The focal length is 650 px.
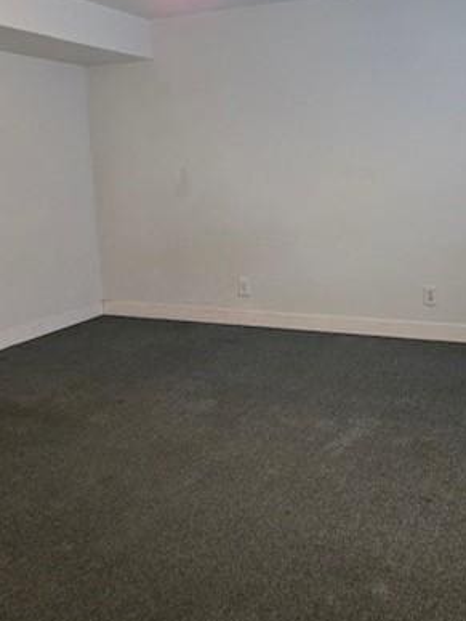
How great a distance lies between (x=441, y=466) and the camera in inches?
107

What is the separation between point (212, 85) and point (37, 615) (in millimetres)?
3965

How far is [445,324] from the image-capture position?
4475mm

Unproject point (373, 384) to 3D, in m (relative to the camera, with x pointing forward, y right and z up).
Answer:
(3.70, 0.80, -0.42)

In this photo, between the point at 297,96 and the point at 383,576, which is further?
the point at 297,96

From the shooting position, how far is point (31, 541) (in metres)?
2.30

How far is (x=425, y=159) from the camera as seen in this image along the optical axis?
14.2 ft

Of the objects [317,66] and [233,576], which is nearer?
[233,576]

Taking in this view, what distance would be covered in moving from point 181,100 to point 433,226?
7.07ft

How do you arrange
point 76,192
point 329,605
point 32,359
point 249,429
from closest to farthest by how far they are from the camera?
point 329,605
point 249,429
point 32,359
point 76,192

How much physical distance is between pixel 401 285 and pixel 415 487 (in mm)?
2230

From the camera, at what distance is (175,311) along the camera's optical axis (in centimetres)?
541

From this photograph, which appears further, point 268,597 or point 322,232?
point 322,232

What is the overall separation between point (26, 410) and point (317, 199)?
2474 mm

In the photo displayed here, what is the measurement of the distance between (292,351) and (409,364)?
2.57ft

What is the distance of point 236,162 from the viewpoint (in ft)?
16.2

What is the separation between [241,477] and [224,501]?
0.64 ft

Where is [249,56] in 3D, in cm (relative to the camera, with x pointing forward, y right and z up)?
(471, 12, 185)

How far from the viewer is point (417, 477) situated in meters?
2.63

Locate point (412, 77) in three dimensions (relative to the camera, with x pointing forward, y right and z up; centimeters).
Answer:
(426, 118, 154)

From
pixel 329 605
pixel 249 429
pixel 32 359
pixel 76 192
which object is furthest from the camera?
pixel 76 192

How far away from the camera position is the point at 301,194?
4.74m

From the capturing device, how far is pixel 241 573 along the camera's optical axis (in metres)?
2.08
